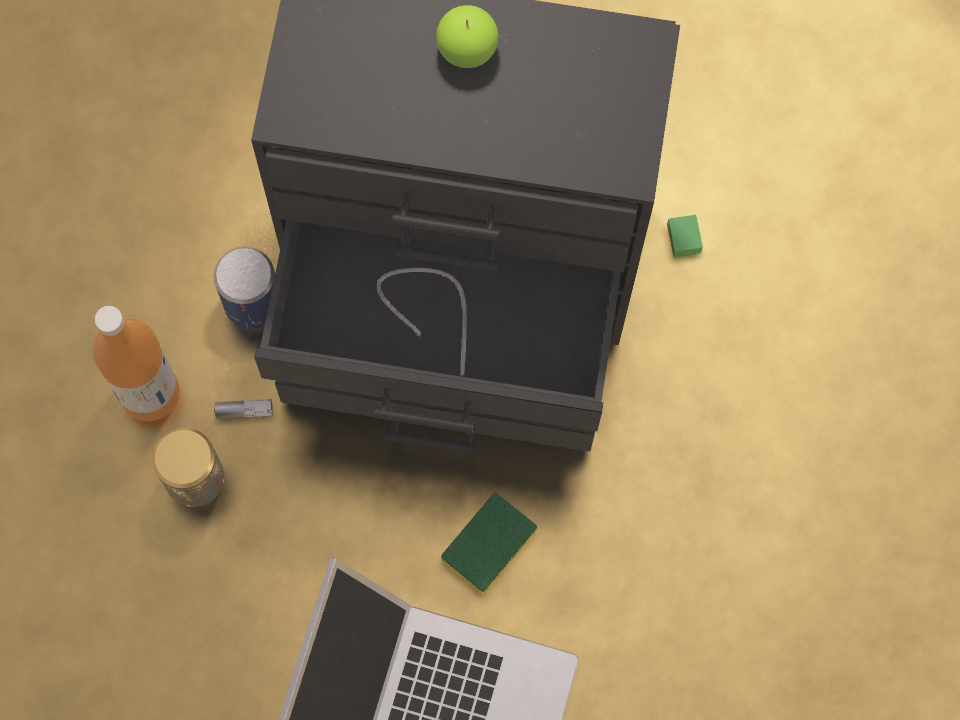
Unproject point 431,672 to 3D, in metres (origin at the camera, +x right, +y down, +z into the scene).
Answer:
(-0.058, 0.374, 2.406)

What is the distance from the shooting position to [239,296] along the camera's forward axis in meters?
2.437

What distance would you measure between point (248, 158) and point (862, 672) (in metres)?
1.010

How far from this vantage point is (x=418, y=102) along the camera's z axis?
2089 mm

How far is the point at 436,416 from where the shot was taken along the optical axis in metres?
2.443

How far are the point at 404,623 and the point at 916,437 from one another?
2.224ft

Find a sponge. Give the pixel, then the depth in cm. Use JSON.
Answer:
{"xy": [488, 543], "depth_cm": 243.7}

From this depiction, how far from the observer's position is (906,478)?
249.1cm

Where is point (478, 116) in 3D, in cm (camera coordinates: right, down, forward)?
(-0.2, -25.3, 208.5)

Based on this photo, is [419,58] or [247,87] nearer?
[419,58]

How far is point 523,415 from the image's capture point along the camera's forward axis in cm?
227.5

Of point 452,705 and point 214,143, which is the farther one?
point 214,143

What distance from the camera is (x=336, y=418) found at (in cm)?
250.8

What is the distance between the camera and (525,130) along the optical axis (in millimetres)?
2080

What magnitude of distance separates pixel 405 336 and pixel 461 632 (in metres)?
0.375

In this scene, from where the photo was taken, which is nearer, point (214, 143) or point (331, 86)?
point (331, 86)

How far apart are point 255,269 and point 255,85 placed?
1.031 feet

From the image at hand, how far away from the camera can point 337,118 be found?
2.083 metres
